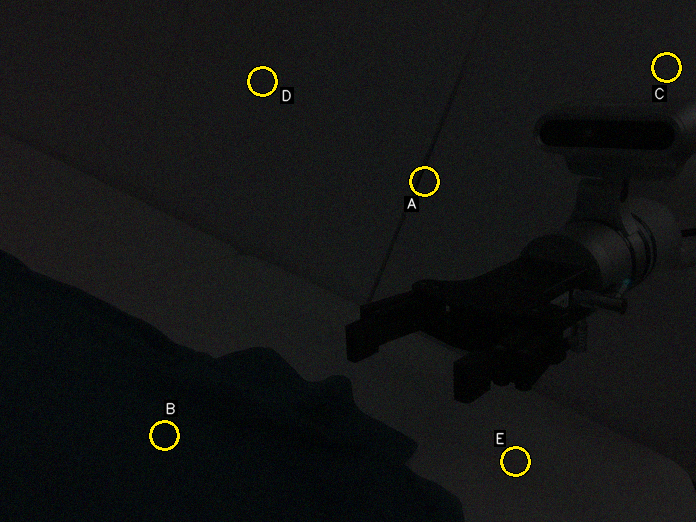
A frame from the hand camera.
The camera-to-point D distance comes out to 34.5 in.
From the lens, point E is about 23.4 in away.
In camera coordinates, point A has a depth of 32.5 in.
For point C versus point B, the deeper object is point C.
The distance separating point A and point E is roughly 14.4 in.
